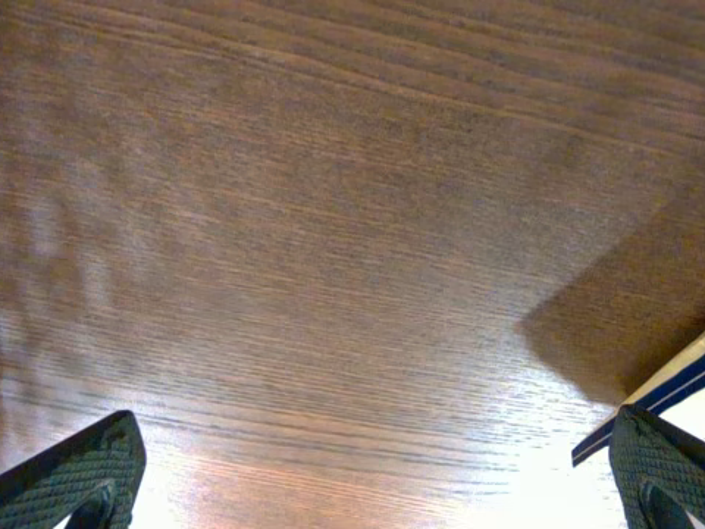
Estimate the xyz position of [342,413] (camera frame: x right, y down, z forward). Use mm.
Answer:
(-4, 66, 211)

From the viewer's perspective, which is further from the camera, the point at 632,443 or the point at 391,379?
the point at 391,379

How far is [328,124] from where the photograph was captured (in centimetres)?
16.1

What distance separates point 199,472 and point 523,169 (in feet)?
0.67

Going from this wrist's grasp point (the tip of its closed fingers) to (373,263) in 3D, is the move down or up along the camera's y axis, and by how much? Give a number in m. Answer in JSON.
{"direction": "up", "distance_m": 0.034}

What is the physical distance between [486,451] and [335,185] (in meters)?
0.14

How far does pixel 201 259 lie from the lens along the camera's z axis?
0.19m

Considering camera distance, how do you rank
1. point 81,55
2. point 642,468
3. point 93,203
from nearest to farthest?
point 642,468
point 81,55
point 93,203

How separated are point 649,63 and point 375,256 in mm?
109

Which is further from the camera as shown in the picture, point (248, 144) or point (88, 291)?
point (88, 291)

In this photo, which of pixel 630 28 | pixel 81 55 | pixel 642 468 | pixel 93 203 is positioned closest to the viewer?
pixel 642 468

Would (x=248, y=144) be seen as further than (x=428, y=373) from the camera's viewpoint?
No

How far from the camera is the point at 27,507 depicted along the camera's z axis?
6.8cm

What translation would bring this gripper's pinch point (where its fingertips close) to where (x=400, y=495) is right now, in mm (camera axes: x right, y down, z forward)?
(18, 78, 133)

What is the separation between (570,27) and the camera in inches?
5.53

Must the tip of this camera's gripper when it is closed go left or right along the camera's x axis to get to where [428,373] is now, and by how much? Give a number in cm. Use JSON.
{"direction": "right", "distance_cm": 2.7}

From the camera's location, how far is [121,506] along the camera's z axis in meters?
0.09

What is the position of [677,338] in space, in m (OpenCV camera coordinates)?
(0.128, 0.029, 0.178)

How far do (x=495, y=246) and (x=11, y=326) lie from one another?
0.670ft

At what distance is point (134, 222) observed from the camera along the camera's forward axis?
184 mm

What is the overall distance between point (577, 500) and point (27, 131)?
276 millimetres

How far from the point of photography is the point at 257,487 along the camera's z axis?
0.23 metres

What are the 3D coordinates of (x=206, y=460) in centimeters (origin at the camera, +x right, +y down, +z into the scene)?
(-7.0, 9.4, 23.2)

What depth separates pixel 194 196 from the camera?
17.7 centimetres

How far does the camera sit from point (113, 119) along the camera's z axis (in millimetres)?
169

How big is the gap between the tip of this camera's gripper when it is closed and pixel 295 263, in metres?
0.10

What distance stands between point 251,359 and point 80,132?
0.348ft
